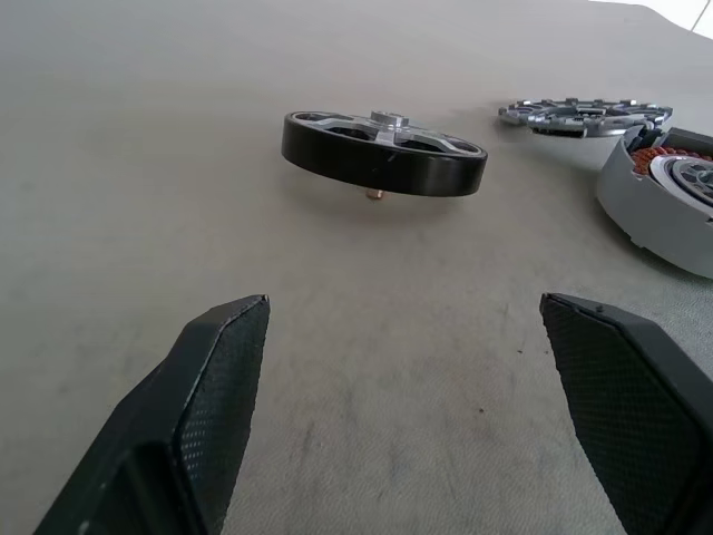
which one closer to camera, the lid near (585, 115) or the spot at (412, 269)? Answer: Should be the spot at (412, 269).
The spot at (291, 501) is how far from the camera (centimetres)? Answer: 9.2cm from the camera.
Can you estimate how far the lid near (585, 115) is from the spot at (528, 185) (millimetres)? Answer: Looks like 77mm.
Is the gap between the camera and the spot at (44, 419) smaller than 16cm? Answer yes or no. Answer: yes
